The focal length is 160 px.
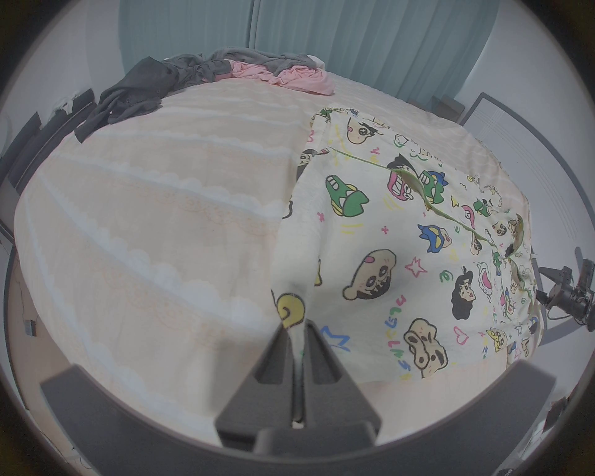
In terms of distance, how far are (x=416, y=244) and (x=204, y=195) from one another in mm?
188

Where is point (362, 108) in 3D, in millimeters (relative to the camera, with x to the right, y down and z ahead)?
(176, -346, 337)

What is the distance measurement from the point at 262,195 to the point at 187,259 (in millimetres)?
76

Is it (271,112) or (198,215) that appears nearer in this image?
(198,215)

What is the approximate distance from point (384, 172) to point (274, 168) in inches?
4.75

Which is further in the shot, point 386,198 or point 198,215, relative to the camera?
point 386,198

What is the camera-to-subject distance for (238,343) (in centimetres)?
7.6

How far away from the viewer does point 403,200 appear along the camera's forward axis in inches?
5.93

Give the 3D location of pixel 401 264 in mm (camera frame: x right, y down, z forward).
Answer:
(81, 20, 110)

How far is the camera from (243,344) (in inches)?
3.01

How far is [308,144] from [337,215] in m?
0.107

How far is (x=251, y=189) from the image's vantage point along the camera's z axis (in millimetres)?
132

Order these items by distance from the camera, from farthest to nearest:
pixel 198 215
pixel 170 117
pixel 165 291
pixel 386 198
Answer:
1. pixel 170 117
2. pixel 386 198
3. pixel 198 215
4. pixel 165 291

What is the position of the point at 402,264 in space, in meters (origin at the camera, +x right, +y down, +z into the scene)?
(0.082, 0.020, 0.110)

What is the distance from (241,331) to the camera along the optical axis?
0.080 m

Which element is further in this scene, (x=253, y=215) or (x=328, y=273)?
(x=253, y=215)

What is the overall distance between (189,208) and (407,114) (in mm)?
830

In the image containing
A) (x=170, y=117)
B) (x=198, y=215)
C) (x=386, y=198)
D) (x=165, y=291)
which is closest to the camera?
(x=165, y=291)

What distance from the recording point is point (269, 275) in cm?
9.7

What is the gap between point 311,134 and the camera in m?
0.177

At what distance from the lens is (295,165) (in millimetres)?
157

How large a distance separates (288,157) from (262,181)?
0.047 m

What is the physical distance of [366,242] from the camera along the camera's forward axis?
0.114 meters
